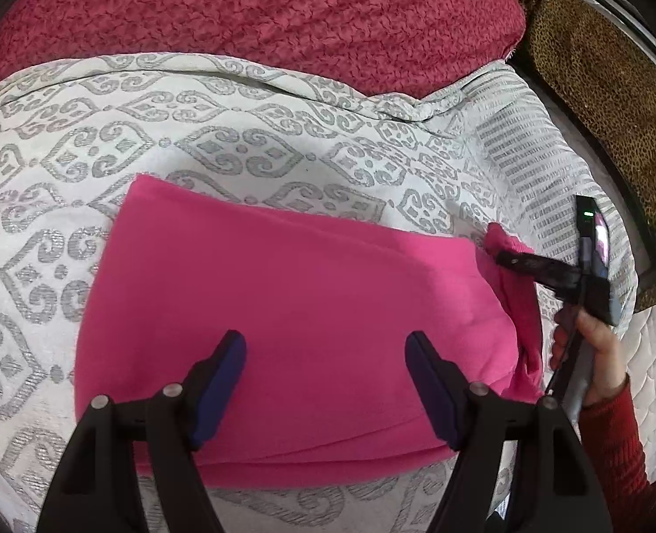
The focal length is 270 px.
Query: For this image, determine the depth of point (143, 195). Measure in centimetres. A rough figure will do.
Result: 13 centimetres
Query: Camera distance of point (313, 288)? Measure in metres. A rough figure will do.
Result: 0.15 metres
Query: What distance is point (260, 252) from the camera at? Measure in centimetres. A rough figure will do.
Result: 15 centimetres
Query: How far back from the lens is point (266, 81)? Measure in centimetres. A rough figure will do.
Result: 27 centimetres
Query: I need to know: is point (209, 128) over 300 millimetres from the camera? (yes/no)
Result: no
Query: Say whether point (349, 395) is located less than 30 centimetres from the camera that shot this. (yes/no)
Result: yes
